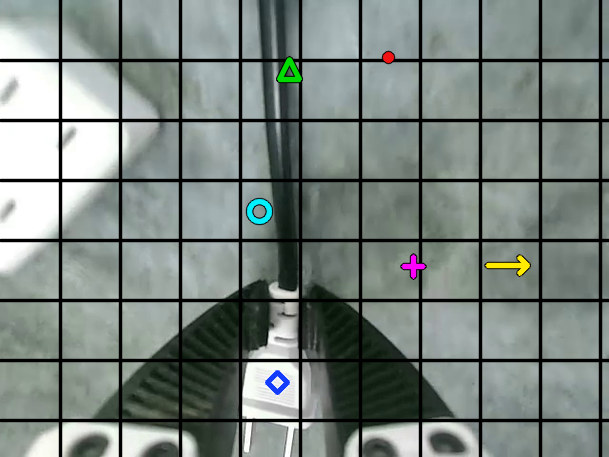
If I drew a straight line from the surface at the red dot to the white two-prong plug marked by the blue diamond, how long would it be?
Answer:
89 mm or so.
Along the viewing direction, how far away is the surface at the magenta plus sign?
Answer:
Close to 114 mm.
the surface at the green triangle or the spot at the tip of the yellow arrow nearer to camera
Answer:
The closer one is the surface at the green triangle.
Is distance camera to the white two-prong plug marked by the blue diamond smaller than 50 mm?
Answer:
nope
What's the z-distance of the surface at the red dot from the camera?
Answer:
Roughly 89 mm.
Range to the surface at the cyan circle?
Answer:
108 mm or so.
